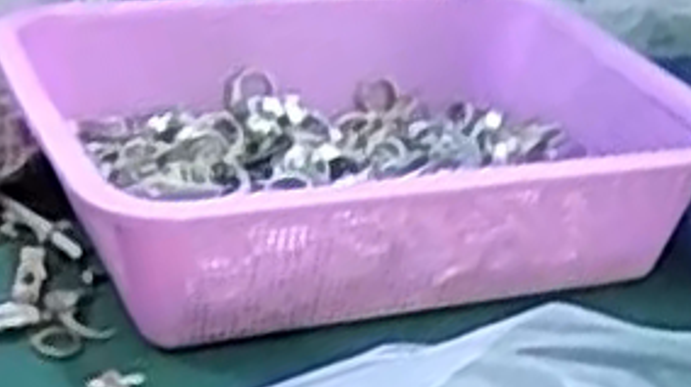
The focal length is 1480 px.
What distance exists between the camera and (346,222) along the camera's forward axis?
58.1cm

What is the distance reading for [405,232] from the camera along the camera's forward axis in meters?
0.608

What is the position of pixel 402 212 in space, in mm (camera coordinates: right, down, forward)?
(23, 8, 596)

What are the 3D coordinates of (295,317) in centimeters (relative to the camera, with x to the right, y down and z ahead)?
(-2.0, 5.0, 60.5)

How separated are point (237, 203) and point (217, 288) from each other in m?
0.043

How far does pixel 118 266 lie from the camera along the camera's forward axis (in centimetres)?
55.9

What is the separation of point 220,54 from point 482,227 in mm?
183

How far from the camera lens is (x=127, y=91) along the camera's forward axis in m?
0.720

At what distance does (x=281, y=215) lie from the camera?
22.01 inches

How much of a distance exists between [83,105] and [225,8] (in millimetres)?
84

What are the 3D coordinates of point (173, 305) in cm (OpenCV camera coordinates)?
(-6.6, 4.3, 57.5)

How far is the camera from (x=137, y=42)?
2.320 ft

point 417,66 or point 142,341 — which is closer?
point 142,341

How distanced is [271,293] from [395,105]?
0.222 meters

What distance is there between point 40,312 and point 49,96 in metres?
0.141

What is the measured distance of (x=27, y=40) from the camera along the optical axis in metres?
0.687

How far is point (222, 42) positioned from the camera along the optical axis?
73.2 centimetres

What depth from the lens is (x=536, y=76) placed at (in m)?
0.805

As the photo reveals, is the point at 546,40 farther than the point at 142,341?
Yes

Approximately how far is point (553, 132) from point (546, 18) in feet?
0.344
